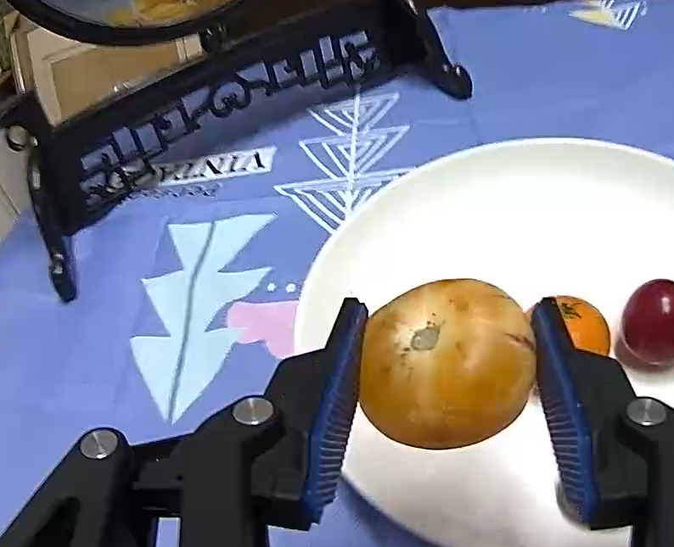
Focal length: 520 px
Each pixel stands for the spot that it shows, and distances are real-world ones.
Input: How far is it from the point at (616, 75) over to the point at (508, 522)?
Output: I get 39.7 centimeters.
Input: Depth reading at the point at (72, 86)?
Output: 118.2 centimeters, roughly.
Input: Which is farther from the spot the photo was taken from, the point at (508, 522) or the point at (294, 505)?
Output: The farther one is the point at (508, 522).
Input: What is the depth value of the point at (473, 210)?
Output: About 31.0 centimeters from the camera.
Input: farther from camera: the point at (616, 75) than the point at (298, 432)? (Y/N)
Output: Y
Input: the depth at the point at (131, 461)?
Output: About 7.9 centimeters from the camera.
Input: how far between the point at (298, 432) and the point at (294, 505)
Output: 1.4 centimeters
